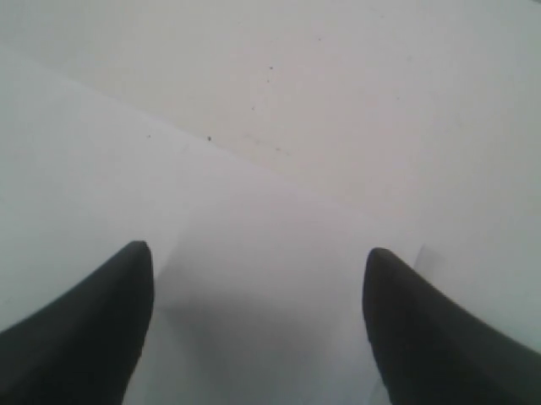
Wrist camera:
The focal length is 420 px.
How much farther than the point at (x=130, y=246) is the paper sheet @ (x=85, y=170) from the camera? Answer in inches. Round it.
2 in
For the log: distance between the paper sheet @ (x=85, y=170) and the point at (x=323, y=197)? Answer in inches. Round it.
4 in
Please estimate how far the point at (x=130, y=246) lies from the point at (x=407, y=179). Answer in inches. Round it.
4 in
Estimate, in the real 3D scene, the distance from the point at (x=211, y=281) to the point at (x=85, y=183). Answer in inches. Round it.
2 in
